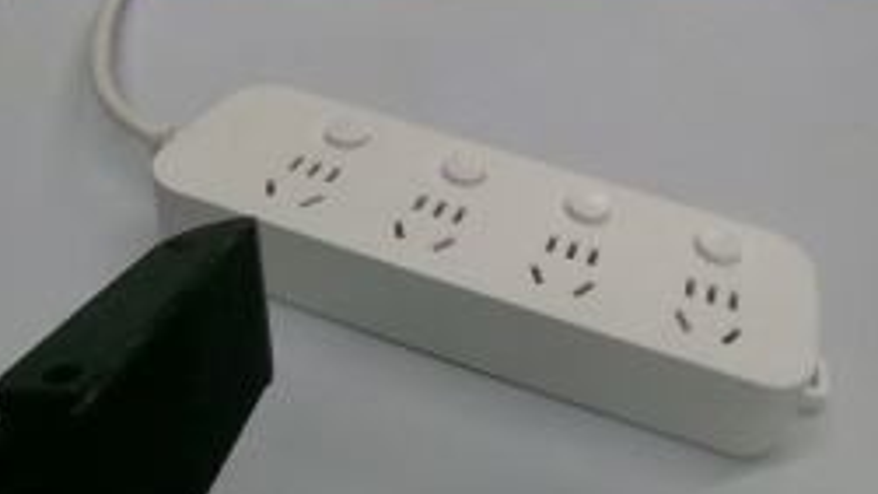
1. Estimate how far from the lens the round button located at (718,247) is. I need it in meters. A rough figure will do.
I'd say 0.23 m.
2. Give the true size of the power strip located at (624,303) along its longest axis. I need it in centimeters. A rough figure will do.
My estimate is 20 cm.
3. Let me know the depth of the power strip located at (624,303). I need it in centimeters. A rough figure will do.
Roughly 21 cm.
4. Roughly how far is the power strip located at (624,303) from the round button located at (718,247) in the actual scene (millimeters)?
Around 42 mm.
